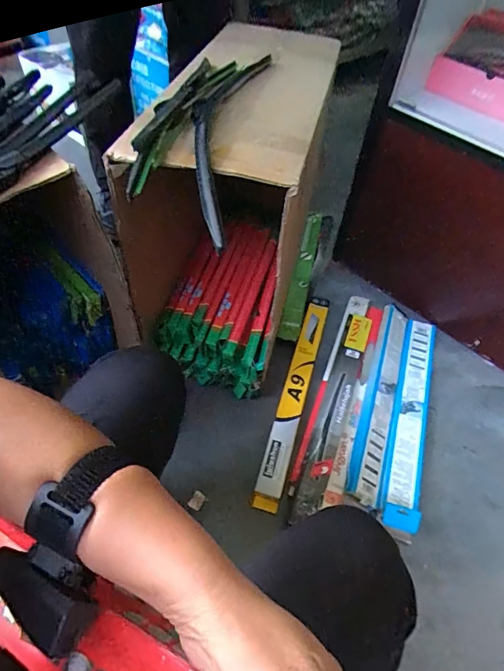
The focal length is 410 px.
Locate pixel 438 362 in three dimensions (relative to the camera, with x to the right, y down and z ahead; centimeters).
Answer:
(47.1, 6.9, 103.0)

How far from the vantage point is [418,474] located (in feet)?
2.762

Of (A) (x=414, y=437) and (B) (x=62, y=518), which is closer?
(B) (x=62, y=518)

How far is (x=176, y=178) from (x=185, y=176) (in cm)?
1.5

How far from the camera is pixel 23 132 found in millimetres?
698

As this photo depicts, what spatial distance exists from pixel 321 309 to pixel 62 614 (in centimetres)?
94.2

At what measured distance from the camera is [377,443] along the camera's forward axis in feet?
2.809

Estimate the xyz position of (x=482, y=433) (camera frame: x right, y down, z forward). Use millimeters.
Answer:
(521, 221, 926)

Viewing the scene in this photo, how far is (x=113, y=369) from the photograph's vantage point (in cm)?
51.8

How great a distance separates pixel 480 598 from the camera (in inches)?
28.86

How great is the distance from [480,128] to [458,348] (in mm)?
523

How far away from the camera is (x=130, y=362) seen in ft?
1.707

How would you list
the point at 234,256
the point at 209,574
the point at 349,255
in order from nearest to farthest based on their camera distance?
1. the point at 209,574
2. the point at 234,256
3. the point at 349,255

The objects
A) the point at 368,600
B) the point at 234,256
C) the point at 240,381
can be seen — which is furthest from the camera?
the point at 234,256

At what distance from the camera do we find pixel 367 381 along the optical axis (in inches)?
37.19

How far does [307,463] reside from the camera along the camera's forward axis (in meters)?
0.828

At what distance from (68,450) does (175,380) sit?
0.969ft

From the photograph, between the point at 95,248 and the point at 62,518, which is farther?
the point at 95,248

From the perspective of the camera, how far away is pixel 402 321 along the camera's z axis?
1.072 meters

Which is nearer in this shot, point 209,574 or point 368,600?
point 209,574

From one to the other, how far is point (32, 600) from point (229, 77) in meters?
0.860

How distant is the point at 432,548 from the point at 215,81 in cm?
99.6

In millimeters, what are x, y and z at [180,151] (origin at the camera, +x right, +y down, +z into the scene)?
(-103, -266, 589)
